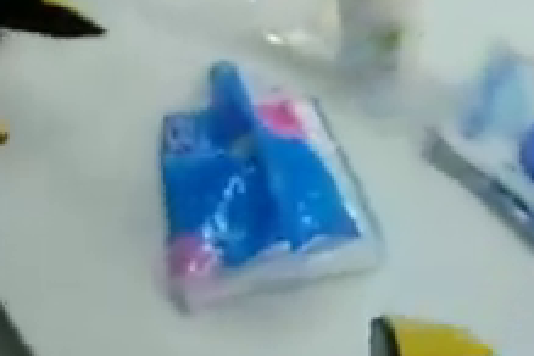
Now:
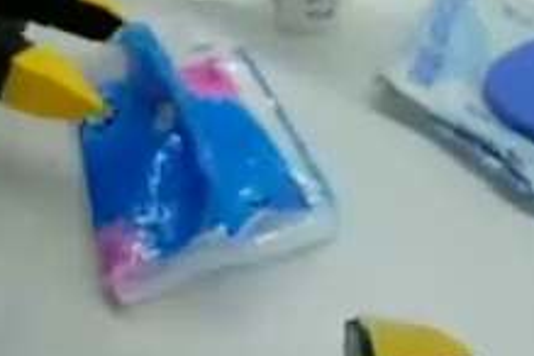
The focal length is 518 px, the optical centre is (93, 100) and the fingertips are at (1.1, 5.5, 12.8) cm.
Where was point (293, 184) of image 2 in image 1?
[347, 216]
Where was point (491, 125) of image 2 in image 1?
[523, 181]
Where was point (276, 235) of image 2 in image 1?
[328, 258]
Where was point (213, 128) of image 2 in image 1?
[283, 161]
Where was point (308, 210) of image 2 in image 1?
[358, 240]
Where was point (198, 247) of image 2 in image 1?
[260, 263]
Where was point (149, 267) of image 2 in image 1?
[216, 277]
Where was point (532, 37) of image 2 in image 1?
out of view
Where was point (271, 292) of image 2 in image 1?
[322, 308]
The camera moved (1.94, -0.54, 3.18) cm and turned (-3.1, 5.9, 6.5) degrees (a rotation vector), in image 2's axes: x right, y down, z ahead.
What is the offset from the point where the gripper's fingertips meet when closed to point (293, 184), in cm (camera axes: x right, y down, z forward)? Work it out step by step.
Same point in image 1: (347, 216)
Lens distortion: too large to triangulate
Estimated depth ≈ 20.8 cm
Right of the camera ≈ 8.6 cm
Down from the camera ≈ 3.6 cm
Offset = (right, down, depth) − fingertips = (8.6, 3.6, 20.8) − (1.1, 5.5, 12.8) = (7.5, -1.9, 8.0) cm
Between the fingers? no
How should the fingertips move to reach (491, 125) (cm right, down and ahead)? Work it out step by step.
Same point in image 1: (523, 181)
Lens distortion: too large to triangulate
Estimated depth ≈ 19.6 cm
Right of the camera ≈ 19.3 cm
Down from the camera ≈ 1.2 cm
Offset = (right, down, depth) − fingertips = (19.3, 1.2, 19.6) − (1.1, 5.5, 12.8) = (18.2, -4.3, 6.8) cm
Between the fingers? no
